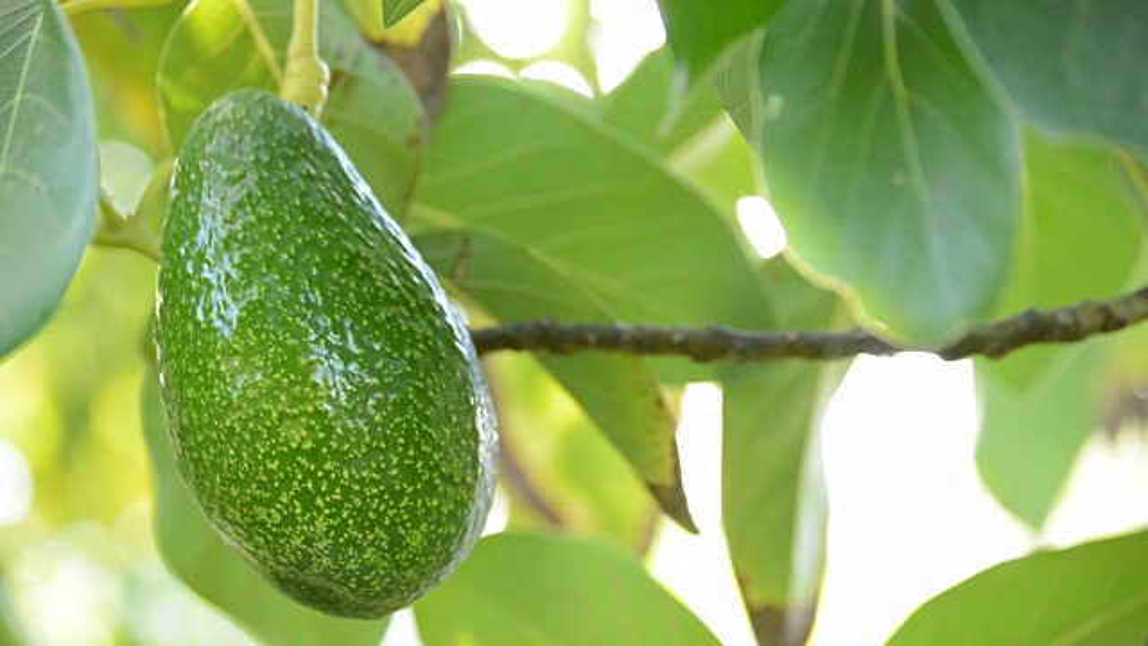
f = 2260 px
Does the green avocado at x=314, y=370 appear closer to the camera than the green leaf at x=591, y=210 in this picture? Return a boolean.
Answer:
True
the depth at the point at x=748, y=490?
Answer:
Approximately 60.8 centimetres
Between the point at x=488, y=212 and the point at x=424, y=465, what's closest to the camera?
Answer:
The point at x=424, y=465
